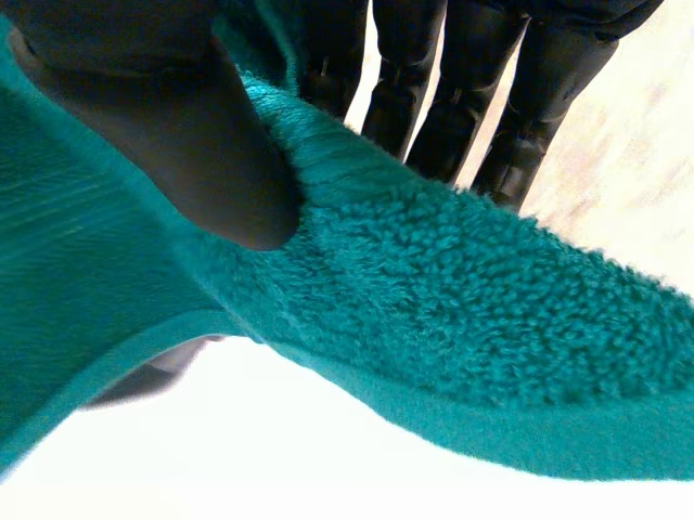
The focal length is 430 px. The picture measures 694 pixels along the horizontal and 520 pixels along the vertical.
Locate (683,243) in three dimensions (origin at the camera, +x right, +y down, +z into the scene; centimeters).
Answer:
(37.0, -1.5, 46.0)

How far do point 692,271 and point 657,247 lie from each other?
41mm

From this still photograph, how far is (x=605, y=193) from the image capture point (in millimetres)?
492

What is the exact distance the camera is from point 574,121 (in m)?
0.498

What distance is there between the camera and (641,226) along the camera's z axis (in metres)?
0.478

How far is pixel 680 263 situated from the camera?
18.28 inches

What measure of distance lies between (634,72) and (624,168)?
4.06 inches

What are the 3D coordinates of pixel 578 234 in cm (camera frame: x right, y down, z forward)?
(28.4, -2.7, 51.3)

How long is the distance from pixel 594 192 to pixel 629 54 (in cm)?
15.1

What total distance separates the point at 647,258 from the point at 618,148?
0.421 feet

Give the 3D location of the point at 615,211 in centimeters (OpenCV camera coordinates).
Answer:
(31.4, -5.2, 48.9)

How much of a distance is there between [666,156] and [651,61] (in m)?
0.103

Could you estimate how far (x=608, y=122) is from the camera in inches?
18.91

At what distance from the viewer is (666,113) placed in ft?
1.483

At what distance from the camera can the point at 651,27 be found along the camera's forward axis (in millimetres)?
449

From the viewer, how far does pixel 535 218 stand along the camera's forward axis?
21.10 inches

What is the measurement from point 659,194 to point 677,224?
0.123ft

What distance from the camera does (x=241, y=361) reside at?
0.488 meters
